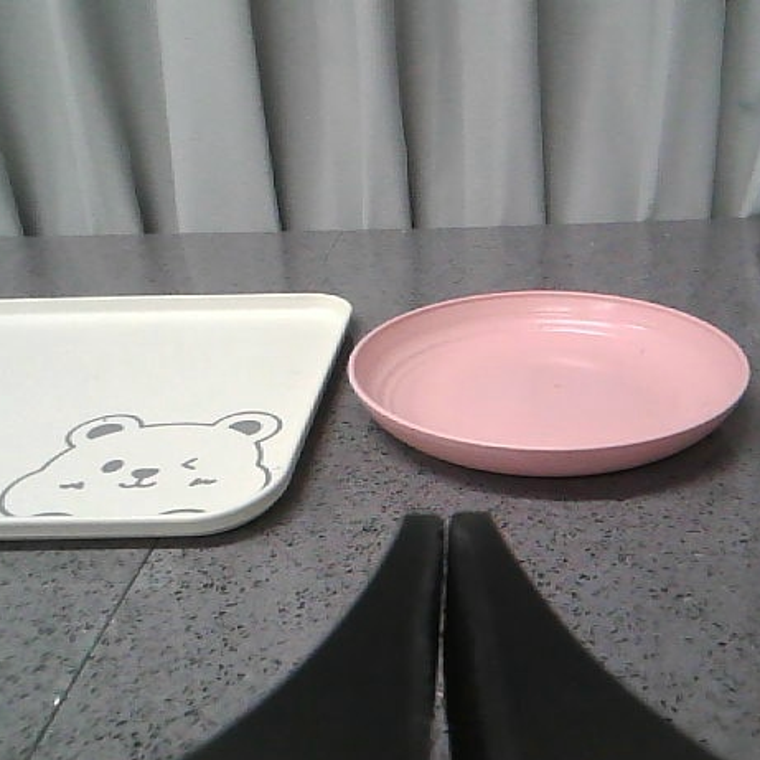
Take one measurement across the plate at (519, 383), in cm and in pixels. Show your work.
True span ≈ 18.7 cm
Edge pixels: (351, 383), (747, 383)
Apparent span = 747 − 351 = 396 px
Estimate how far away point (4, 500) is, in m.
0.353
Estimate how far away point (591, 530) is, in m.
0.325
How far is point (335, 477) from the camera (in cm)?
36.7
